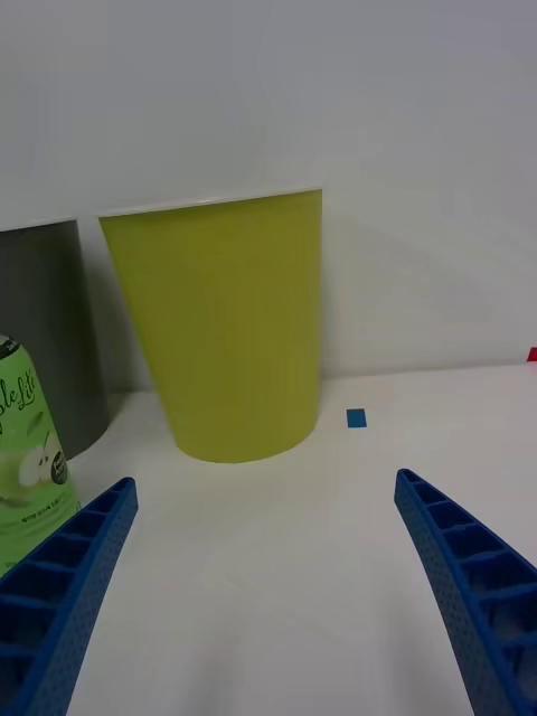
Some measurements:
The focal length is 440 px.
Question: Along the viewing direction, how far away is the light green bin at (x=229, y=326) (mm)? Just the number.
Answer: 351

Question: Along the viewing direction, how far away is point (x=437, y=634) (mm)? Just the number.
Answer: 240

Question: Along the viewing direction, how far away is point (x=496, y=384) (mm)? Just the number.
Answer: 500

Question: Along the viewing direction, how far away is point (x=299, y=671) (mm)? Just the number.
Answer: 230

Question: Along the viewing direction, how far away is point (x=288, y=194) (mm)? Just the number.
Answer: 321

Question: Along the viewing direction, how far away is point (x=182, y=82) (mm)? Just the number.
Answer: 435

